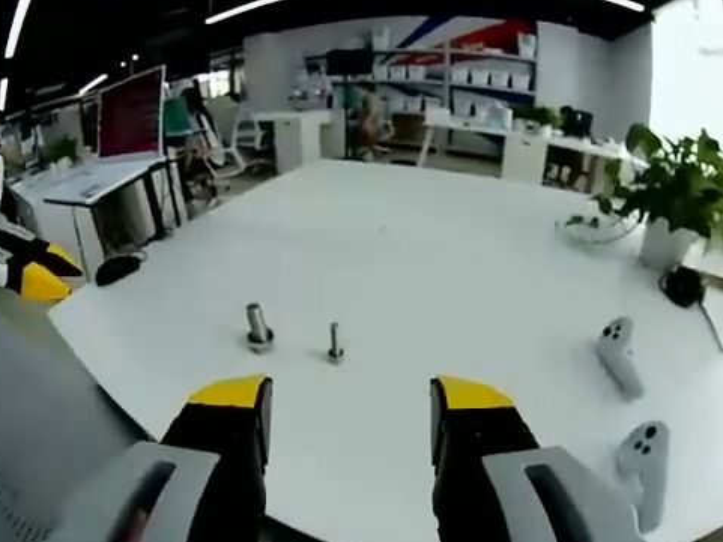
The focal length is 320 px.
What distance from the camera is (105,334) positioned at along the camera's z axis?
0.383 m

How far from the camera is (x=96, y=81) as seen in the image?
328.6cm

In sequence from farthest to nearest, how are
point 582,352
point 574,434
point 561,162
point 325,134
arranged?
point 325,134 > point 561,162 > point 582,352 > point 574,434

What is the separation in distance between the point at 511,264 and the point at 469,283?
0.121 meters

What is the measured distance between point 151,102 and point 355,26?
576.0 centimetres

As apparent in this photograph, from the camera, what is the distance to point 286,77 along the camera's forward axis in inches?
207.38

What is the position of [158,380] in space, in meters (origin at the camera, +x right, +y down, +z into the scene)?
(-0.252, 0.147, 0.329)

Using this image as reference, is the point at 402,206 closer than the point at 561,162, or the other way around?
the point at 402,206

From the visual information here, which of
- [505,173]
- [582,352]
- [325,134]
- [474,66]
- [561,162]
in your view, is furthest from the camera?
[474,66]

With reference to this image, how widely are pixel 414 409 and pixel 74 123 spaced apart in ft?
17.686

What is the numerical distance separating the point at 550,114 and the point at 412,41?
336.5 cm

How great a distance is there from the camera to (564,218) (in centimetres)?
78.7

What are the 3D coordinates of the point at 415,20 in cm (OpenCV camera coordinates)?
(108.1, -442.5, 434.7)

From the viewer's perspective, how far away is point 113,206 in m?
1.847

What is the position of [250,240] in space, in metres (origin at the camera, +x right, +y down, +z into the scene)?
(-0.240, -0.063, 0.659)

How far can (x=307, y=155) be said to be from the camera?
3.658 m

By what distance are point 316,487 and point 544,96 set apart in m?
5.705

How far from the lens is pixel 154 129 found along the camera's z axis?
0.623 metres

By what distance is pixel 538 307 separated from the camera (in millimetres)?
464

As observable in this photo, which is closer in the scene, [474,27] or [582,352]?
[582,352]

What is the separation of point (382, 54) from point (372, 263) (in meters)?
5.944

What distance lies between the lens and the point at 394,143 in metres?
5.079
